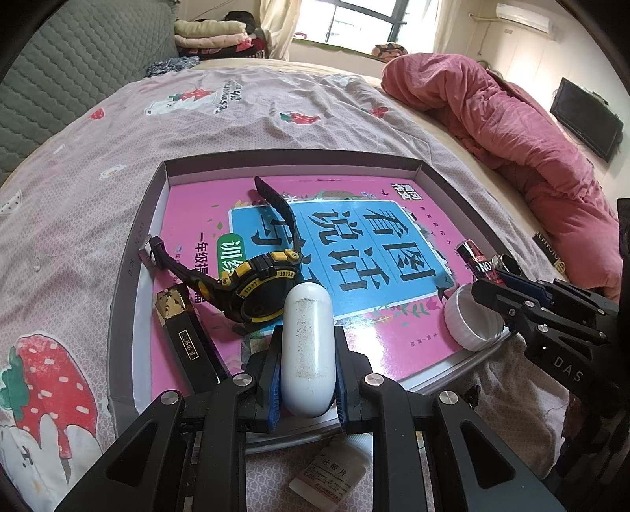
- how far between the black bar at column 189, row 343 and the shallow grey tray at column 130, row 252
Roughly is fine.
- 0.07 meters.
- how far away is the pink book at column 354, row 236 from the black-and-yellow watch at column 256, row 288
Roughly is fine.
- 0.11 meters.
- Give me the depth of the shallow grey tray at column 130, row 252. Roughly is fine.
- 0.12 meters.
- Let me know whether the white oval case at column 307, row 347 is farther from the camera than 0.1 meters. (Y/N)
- N.
